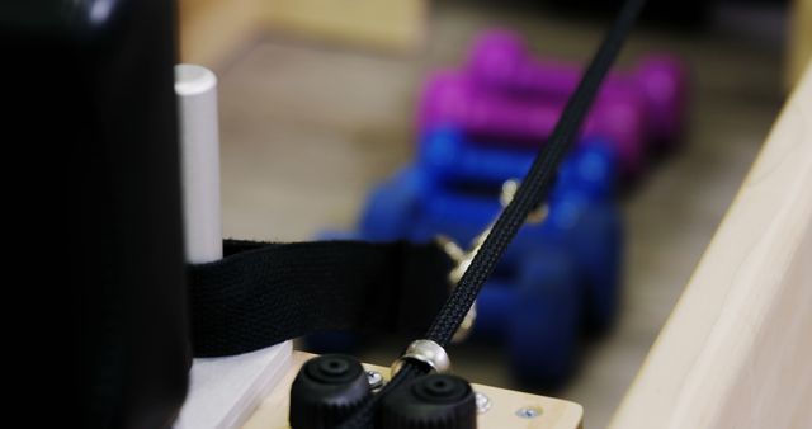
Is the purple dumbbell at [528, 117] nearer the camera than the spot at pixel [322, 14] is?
Yes.
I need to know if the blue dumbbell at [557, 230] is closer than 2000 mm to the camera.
Yes.
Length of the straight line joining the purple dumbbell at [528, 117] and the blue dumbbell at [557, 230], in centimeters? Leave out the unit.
19
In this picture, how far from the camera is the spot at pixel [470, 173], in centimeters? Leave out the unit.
164
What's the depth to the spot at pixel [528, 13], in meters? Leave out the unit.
2.15
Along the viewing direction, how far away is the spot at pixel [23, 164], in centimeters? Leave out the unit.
59
